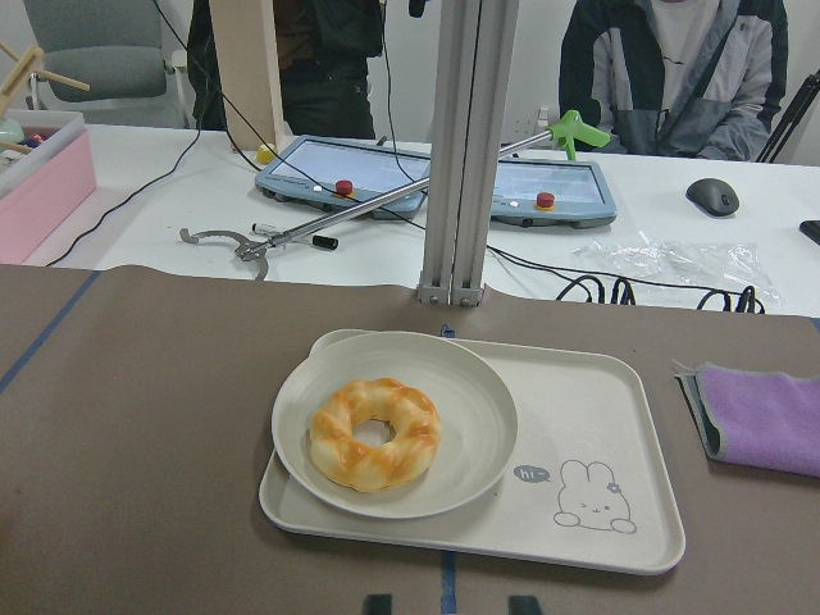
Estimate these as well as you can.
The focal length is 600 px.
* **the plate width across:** 19.6 cm
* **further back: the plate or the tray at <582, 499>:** the plate
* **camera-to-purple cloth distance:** 51.3 cm
